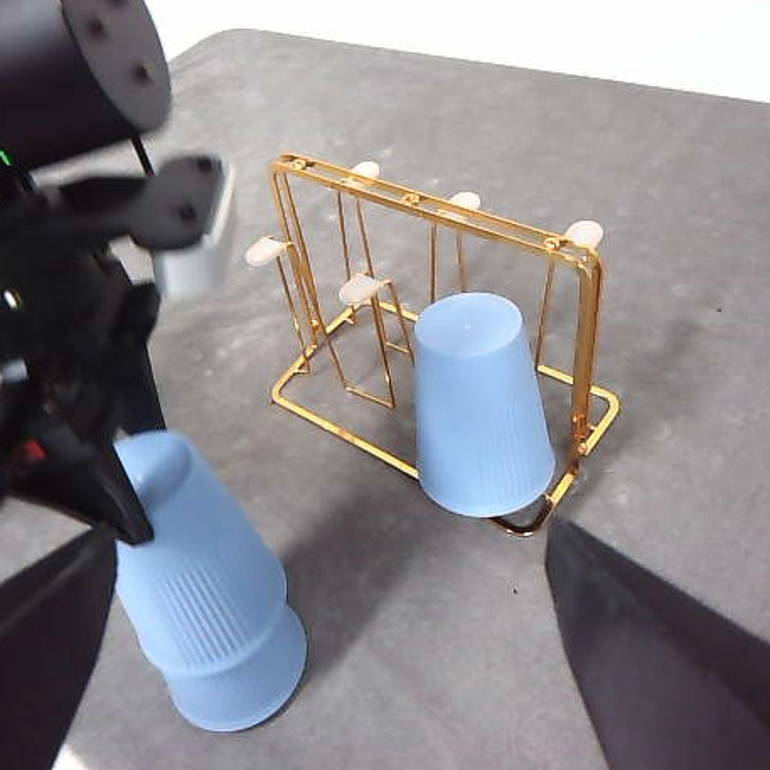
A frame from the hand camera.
from the camera's view, the nested cups is, relative to the cupholder, on the left.
Along the image's vertical axis, the cupholder is displaced from the nested cups in this direction: up.
